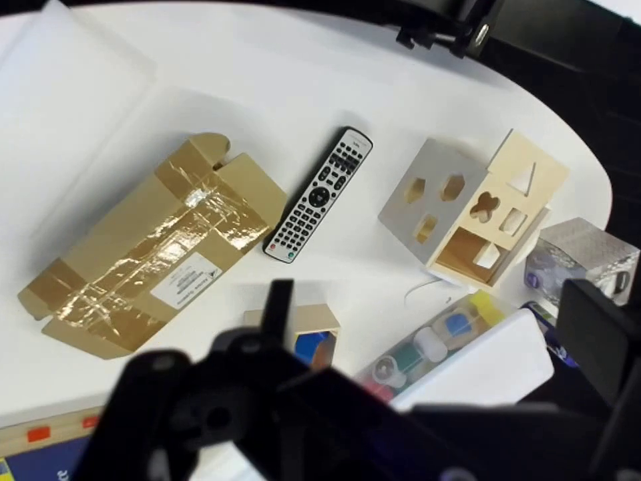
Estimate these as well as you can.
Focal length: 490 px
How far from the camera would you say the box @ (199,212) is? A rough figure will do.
0.56 m
